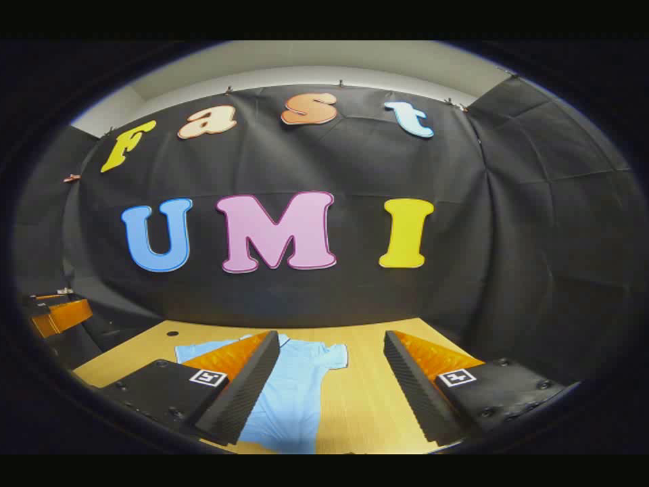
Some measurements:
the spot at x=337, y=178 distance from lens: 59 centimeters.
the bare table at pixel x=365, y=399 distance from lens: 31 centimeters.
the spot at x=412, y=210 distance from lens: 63 centimeters.
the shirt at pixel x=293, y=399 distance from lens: 32 centimeters.
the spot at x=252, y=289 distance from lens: 66 centimeters.
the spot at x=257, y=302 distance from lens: 67 centimeters.
